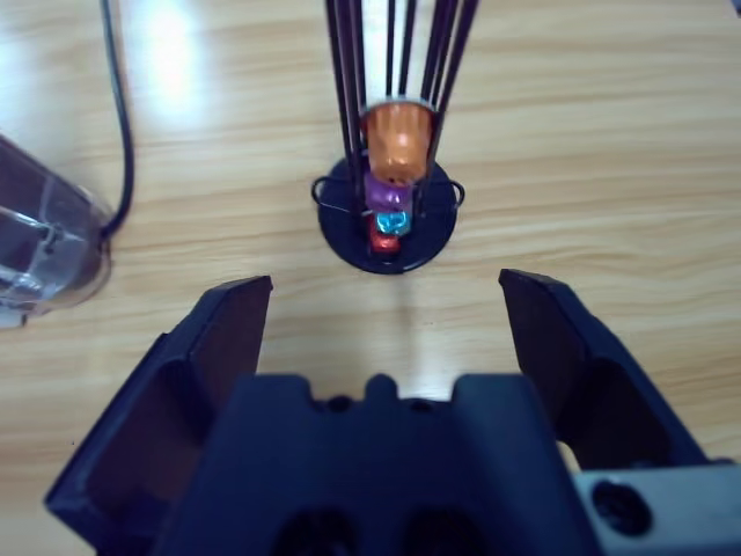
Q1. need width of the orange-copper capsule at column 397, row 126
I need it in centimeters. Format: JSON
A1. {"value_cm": 2.6}

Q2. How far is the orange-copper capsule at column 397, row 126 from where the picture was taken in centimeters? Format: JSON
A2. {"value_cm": 14.0}

